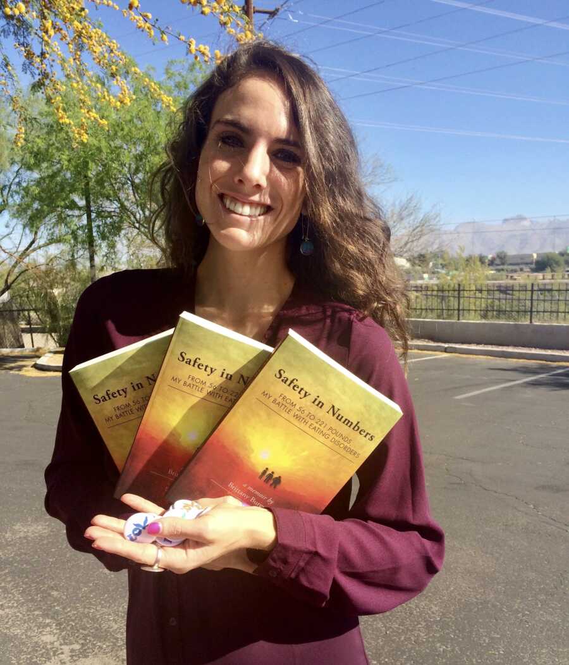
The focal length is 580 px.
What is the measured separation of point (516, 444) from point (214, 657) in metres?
5.64

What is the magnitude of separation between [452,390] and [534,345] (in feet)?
21.2

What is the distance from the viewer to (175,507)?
86 cm

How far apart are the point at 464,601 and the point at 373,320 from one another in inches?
102

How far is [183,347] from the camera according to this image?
3.01 feet

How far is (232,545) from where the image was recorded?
0.85 m

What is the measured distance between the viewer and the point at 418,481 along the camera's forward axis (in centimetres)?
105

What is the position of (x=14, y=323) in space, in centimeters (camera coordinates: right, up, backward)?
(-846, 28, -1806)

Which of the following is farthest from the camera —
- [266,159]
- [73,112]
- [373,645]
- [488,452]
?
[73,112]

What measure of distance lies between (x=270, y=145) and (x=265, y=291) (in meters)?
0.29

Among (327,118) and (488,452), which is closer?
(327,118)

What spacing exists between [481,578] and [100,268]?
1387 centimetres

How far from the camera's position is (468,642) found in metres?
2.81

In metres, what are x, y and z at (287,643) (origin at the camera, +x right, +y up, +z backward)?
(0.01, -0.57, -1.06)

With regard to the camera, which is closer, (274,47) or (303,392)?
(303,392)

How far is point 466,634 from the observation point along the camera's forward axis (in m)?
2.87

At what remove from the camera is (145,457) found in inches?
38.9

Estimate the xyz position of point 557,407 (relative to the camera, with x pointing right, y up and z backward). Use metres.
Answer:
(3.76, -1.03, -7.95)

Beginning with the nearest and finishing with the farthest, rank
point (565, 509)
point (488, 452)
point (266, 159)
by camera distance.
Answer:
point (266, 159) → point (565, 509) → point (488, 452)

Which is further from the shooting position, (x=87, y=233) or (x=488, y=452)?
(x=87, y=233)

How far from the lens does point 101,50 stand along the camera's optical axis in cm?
656

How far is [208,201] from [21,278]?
18.5 metres

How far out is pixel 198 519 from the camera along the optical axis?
821 mm
